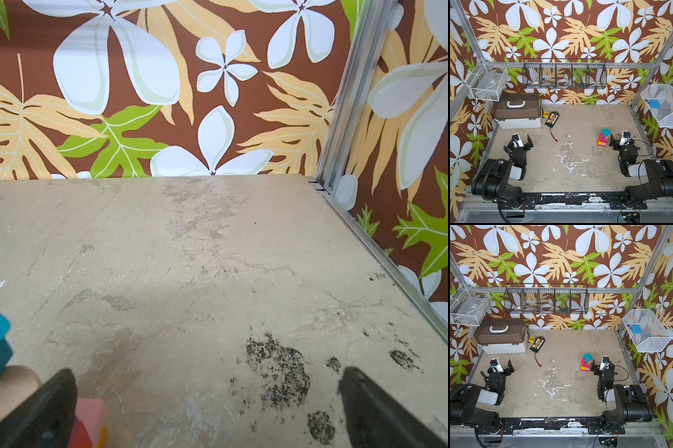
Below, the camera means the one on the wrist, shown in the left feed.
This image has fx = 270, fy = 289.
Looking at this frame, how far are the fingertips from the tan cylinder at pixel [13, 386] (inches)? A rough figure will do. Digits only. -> 3
